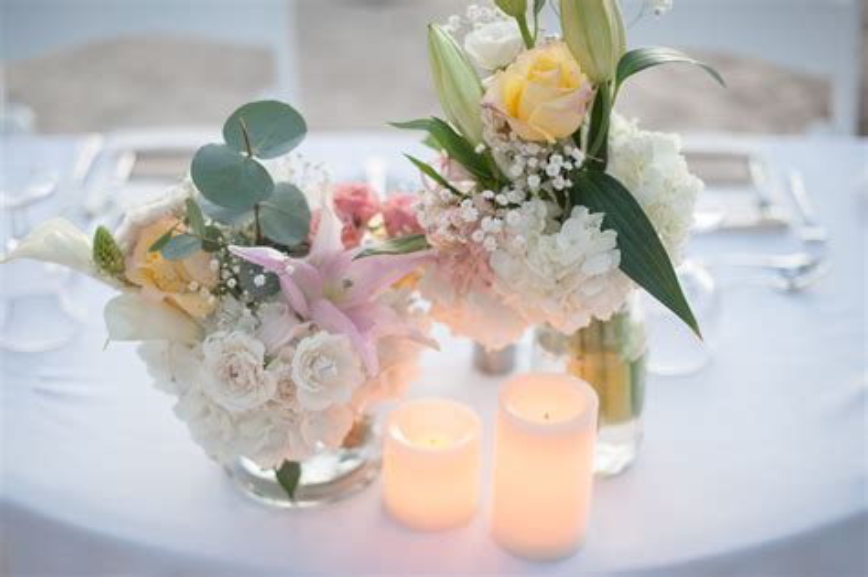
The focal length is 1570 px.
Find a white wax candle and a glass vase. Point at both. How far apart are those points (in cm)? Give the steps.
White wax candle: pixel (542, 464), depth: about 112.7 cm
Glass vase: pixel (607, 376), depth: about 121.6 cm
Difference across the image: about 8.0 cm
Depth difference = 121.6 - 112.7 = 8.9 cm
Straight-line distance = sqrt(difference across the image^2 + depth difference^2) = sqrt(8.0^2 + 8.9^2) = 12.0 cm
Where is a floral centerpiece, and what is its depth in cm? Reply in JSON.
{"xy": [259, 295], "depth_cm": 110.4}
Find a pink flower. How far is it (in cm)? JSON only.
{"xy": [341, 288], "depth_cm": 112.1}
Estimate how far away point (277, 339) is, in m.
1.088
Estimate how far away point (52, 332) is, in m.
1.428
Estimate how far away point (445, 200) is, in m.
1.100
